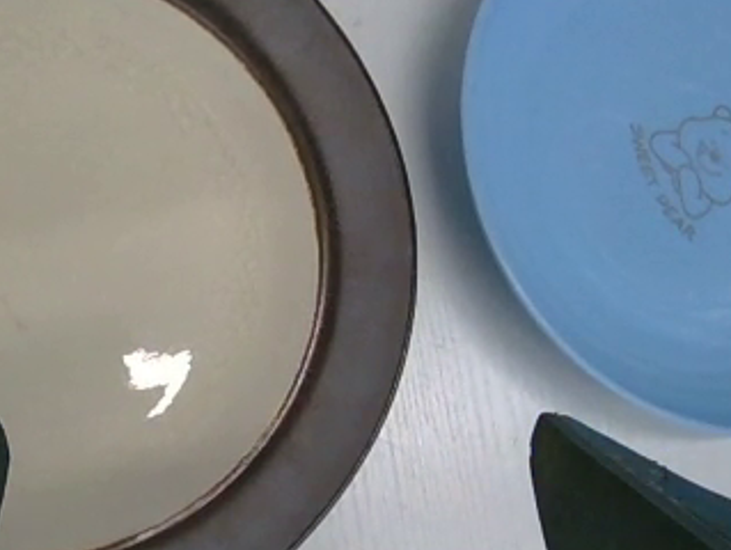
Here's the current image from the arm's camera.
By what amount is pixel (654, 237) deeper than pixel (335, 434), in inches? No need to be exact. 3 inches.
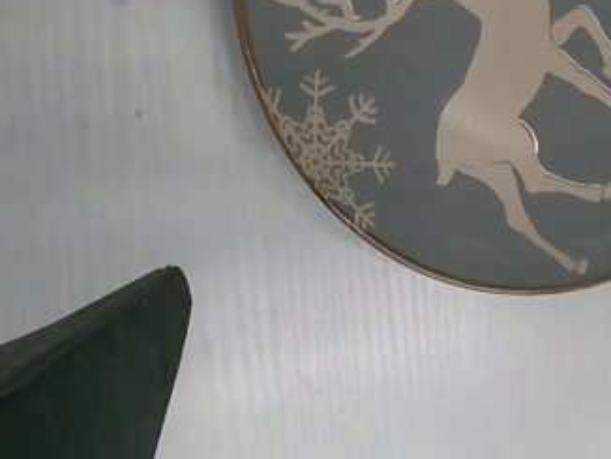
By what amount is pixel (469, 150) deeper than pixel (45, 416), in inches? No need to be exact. 6 inches.
